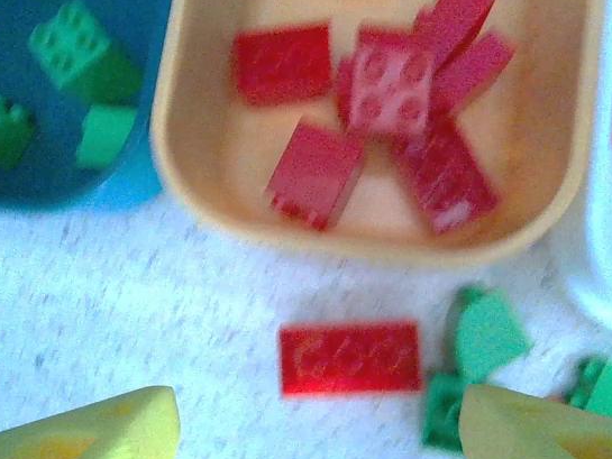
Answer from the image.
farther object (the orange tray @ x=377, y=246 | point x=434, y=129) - point x=434, y=129
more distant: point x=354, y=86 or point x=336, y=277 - point x=336, y=277
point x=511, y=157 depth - 20.5 centimeters
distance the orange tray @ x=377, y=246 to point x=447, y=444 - 9.9 centimeters
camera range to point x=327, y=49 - 21.2 centimeters
